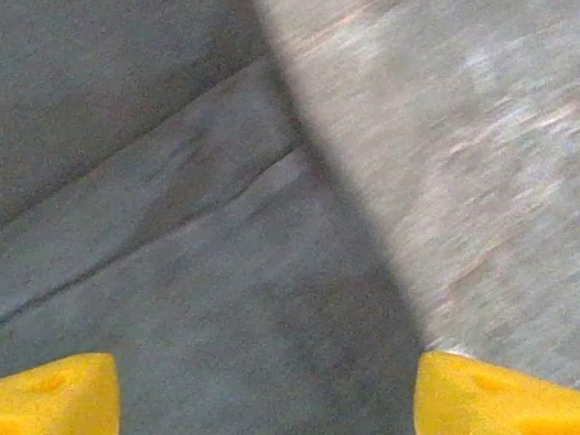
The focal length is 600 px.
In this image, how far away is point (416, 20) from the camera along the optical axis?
15.9cm

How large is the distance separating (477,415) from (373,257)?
0.098m

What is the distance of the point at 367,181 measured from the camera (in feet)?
0.544

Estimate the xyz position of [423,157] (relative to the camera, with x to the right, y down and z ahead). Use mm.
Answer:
(37, -17, 167)

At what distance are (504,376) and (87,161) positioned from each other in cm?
11.4

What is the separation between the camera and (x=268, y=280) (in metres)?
0.168

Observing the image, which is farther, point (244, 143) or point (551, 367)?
point (551, 367)

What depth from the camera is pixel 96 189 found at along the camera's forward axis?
0.513ft

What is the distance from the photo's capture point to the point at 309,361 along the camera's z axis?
0.570ft

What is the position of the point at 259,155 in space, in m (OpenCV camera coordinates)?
(-0.008, -0.017, 0.160)

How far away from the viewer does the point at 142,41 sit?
0.150 m

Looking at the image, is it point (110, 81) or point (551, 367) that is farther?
point (551, 367)

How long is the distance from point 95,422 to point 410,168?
11.1cm

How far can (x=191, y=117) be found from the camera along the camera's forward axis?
15.6cm

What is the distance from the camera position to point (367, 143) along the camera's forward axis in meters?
0.164

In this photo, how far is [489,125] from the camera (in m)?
0.167

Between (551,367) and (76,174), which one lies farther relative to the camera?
(551,367)

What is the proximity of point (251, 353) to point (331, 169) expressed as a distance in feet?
0.184

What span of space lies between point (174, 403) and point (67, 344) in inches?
1.33

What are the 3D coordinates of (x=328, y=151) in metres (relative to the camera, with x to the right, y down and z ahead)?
(0.010, -0.018, 0.163)
